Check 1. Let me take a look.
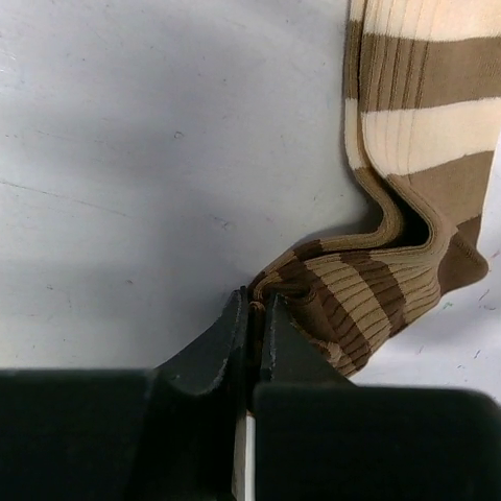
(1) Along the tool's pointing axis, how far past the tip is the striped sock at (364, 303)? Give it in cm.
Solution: about 0.7 cm
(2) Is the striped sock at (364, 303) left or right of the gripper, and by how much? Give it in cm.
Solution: right: 4.0 cm
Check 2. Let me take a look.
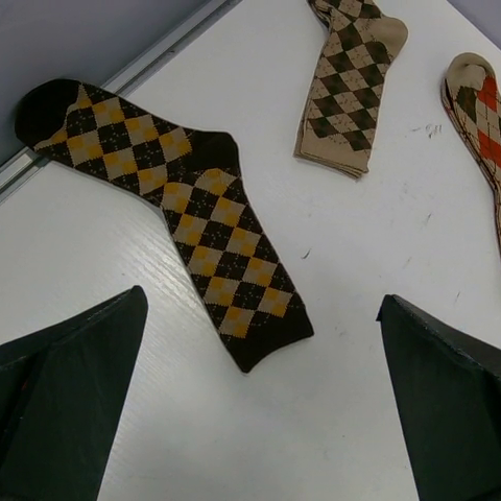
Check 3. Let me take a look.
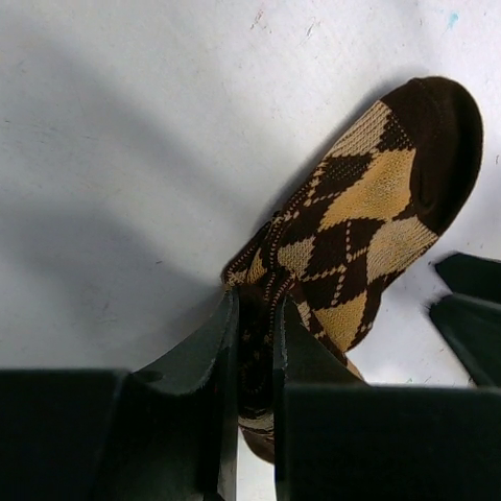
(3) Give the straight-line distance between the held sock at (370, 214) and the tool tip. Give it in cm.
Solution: about 5.8 cm
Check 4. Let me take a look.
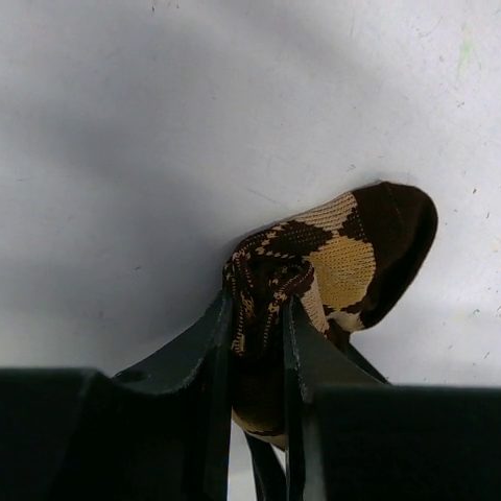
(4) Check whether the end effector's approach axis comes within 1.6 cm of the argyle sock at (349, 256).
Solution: no
